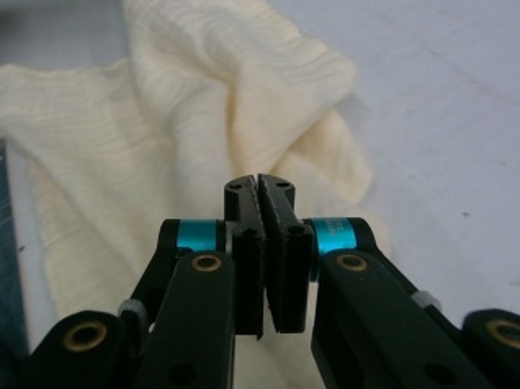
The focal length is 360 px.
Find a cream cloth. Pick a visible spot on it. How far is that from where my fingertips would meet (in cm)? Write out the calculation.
Where the fingertips would meet: pixel (246, 219), depth ~ 11.2 cm
Cream cloth: pixel (141, 131), depth ~ 21.4 cm
Ahead = object depth - fingertip depth = 21.4 - 11.2 = 10.2 cm
Right of the fingertips ~ -5.5 cm
Down from the fingertips ~ -4.6 cm
Straight-line distance = sqrt(ahead**2 + right**2 + down**2) = sqrt(10.2**2 + (-5.5)**2 + (-4.6)**2) = 12.5 cm
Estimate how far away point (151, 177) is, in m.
0.194
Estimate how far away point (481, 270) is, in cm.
14.0
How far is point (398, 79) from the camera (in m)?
0.201
